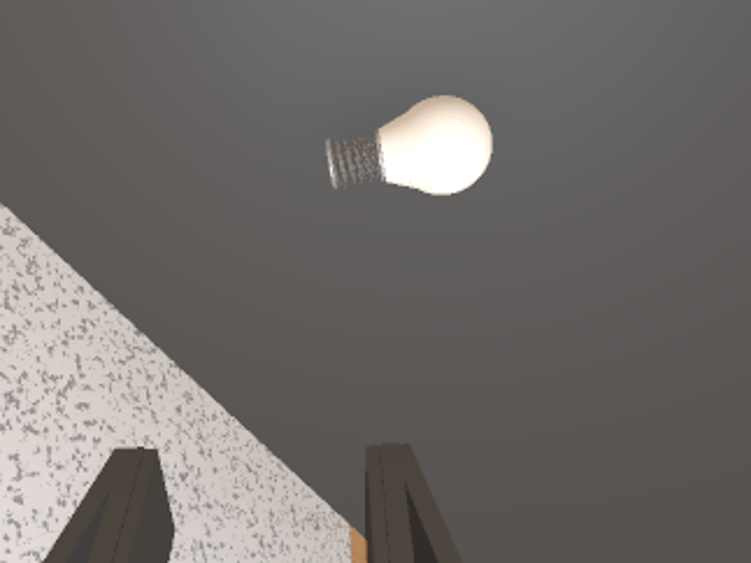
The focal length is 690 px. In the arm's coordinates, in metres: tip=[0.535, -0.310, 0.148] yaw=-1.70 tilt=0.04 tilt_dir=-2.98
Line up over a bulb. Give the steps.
Bulb: at (419, 150)
Spot straight below the gripper: (290, 132)
Error right in the image ≈ 0.034 m
Error up in the image ≈ 0.005 m (measured parallel to the ground, though from here the point appears below the landing spot)
Image right, in the arm's axes = (cos(yaw), sin(yaw)) = (cos(-1.70), sin(-1.70)) = (-0.129, -0.992)
Image up, in the arm's axes = (-sin(yaw), cos(yaw)) = (0.992, -0.129)
Move = error right × image right + error up × image up = 0.034 × (-0.129, -0.992) + 0.005 × (0.992, -0.129) = (0.001, -0.034) m
New position = tip + move = (0.535, -0.310) + (0.001, -0.034) = (0.536, -0.344) m
Length of the move = √(0.001² + (-0.034)²) = 0.034 m
Lined up before moving (within 0.02 m)? 0.034 ≥ 0.02, so no
